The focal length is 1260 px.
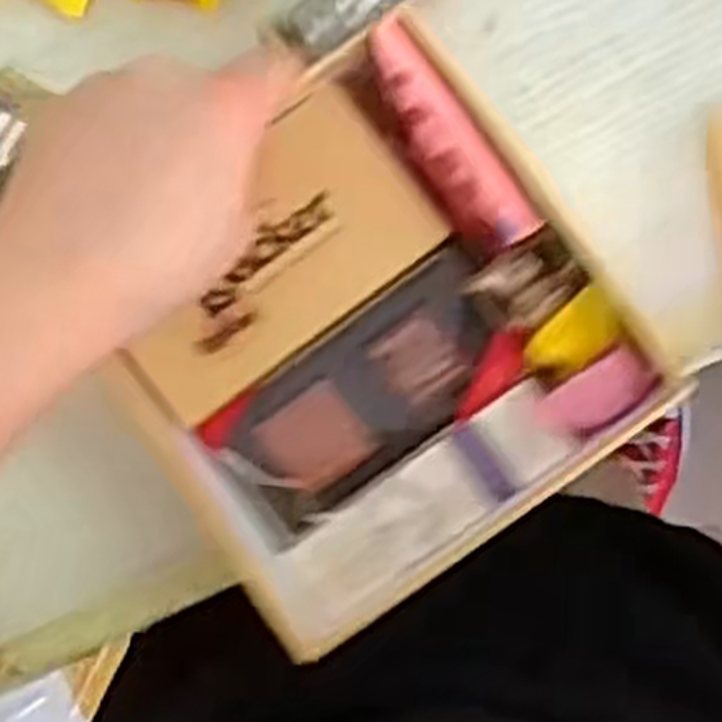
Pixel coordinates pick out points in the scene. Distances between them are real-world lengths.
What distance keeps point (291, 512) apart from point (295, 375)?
5.1 centimetres

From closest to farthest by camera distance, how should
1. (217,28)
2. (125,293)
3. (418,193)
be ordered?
(125,293) → (418,193) → (217,28)

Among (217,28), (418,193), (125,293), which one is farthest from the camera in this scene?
(217,28)

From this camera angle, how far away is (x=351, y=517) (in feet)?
1.539

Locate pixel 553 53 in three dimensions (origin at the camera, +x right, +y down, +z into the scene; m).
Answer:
(0.077, -0.123, 0.495)

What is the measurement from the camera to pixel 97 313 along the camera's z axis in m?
0.365

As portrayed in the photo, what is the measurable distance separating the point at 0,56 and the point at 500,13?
0.689 ft

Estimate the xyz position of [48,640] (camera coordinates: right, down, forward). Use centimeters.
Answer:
(-13.5, 12.1, 57.3)

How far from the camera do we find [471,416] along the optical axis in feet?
1.527

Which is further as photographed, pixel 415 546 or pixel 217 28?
pixel 217 28

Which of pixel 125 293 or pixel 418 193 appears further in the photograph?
pixel 418 193

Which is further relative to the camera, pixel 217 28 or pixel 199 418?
pixel 217 28

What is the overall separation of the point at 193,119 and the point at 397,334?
0.411 ft

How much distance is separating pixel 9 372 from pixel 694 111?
285mm

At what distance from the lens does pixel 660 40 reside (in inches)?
19.27

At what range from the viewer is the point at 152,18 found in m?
0.519

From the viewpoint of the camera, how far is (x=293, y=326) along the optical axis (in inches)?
18.32

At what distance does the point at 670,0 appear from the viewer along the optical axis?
48.8 centimetres

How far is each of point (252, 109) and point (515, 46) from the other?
148 mm

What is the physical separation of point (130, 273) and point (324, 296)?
0.108 metres

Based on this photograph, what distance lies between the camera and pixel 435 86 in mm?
421

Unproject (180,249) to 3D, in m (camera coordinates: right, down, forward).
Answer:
(-0.053, -0.033, 0.378)

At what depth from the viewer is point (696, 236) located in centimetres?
49.7
